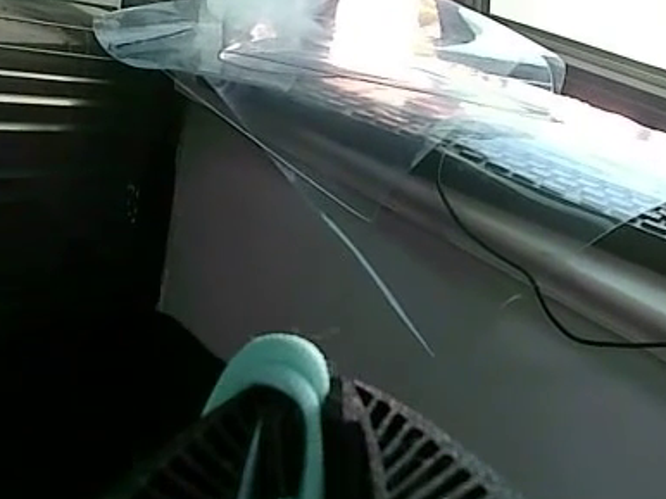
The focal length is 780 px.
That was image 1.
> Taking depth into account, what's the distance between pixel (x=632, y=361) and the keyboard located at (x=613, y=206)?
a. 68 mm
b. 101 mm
b
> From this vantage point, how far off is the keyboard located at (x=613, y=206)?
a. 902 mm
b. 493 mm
b
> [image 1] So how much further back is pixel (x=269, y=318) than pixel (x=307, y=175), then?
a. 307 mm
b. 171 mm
b
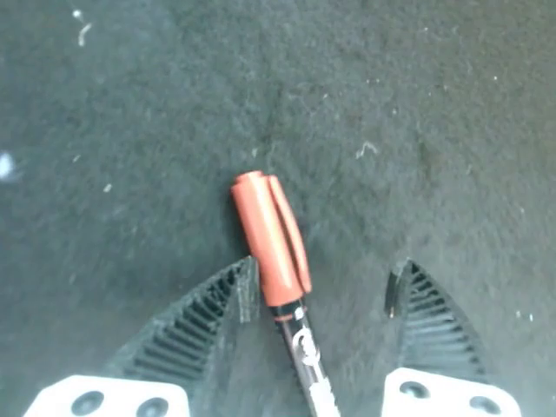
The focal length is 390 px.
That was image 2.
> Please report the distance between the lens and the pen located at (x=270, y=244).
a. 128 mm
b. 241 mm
a
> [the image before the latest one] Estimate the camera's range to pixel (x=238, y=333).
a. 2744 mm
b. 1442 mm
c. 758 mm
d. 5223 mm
c
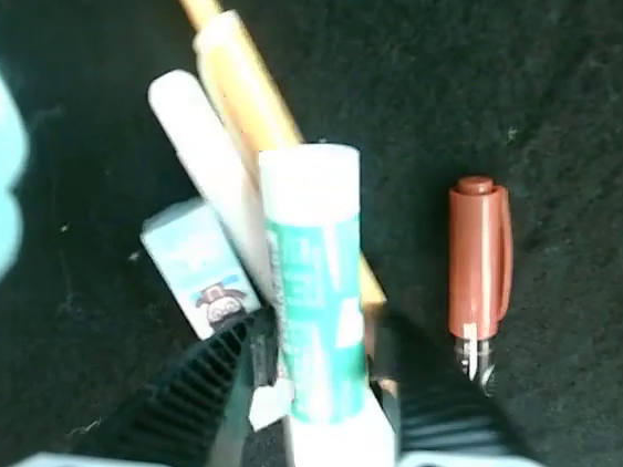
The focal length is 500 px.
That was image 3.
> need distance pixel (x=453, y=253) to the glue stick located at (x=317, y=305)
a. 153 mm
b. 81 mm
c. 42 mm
c
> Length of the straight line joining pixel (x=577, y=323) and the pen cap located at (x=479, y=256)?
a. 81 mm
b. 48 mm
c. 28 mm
b
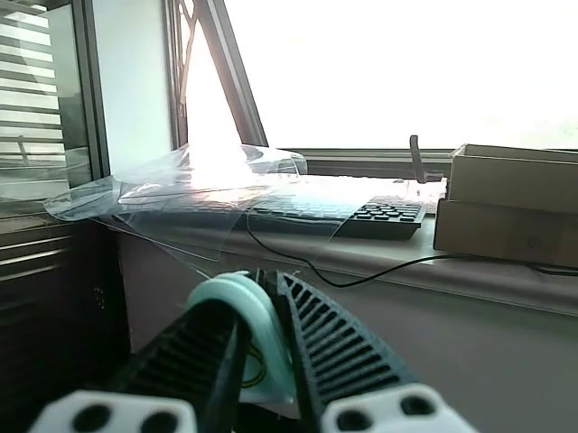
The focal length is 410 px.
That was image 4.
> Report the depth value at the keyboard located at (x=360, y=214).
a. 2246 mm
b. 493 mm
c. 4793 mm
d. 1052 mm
b
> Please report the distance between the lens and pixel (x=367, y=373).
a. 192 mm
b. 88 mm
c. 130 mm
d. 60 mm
b
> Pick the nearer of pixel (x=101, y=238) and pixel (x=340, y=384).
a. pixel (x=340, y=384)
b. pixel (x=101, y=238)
a
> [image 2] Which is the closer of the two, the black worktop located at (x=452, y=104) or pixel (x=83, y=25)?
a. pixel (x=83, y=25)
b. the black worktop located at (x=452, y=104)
a
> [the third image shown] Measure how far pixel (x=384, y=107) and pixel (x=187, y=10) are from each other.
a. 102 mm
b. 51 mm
b
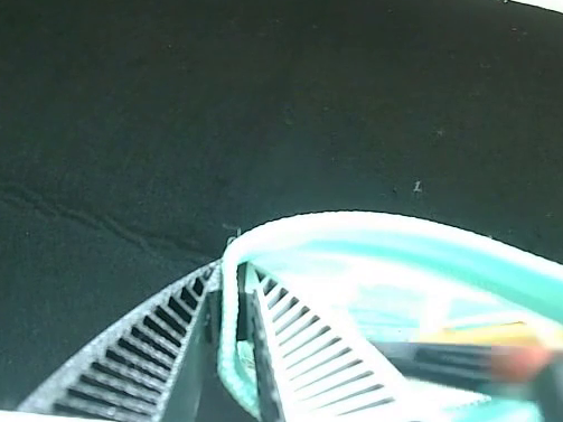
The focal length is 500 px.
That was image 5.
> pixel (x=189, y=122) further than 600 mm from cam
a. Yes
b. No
b
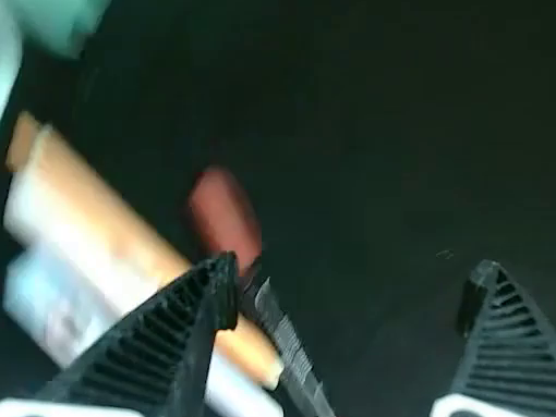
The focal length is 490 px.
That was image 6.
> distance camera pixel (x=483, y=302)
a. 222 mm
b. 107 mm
b
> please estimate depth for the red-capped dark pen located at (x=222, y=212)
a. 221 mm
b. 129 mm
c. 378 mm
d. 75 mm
a
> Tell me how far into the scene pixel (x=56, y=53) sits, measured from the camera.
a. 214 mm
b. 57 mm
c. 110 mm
a
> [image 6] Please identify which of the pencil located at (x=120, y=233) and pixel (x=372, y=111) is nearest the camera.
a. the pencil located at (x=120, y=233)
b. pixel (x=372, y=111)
a
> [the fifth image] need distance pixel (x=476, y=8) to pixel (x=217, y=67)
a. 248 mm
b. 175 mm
b
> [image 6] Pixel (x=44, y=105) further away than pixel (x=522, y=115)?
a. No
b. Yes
a
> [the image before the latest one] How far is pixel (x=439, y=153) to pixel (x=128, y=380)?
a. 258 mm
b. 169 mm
a
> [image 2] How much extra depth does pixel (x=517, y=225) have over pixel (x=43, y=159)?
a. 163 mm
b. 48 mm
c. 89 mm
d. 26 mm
b
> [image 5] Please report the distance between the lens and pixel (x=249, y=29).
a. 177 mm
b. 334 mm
b
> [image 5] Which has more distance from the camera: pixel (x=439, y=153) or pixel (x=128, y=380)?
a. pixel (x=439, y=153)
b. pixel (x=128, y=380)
a
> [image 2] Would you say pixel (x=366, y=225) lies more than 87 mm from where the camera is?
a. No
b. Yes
b
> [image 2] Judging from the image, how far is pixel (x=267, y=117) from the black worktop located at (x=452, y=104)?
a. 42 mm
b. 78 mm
b
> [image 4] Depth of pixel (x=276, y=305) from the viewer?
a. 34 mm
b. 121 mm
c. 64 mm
b
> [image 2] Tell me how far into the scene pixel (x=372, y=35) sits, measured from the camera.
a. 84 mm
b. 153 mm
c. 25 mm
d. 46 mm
b
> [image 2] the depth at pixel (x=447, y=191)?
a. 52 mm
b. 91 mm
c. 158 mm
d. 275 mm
c
